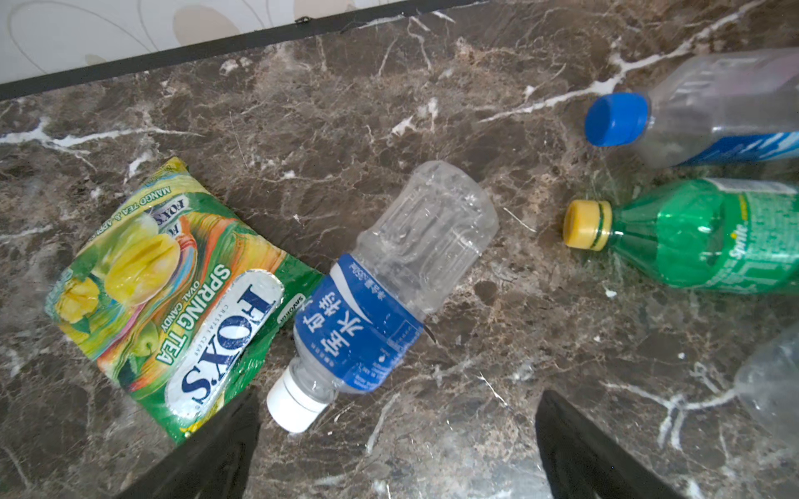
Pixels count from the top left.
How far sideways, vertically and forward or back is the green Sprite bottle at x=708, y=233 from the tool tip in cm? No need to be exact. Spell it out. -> Right: seventeen centimetres, up: three centimetres, forward: seven centimetres.
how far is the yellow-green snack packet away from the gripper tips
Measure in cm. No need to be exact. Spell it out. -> Seventeen centimetres.
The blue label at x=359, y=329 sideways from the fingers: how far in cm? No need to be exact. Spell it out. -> Left: two centimetres.
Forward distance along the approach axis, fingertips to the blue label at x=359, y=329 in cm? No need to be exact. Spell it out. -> Five centimetres.
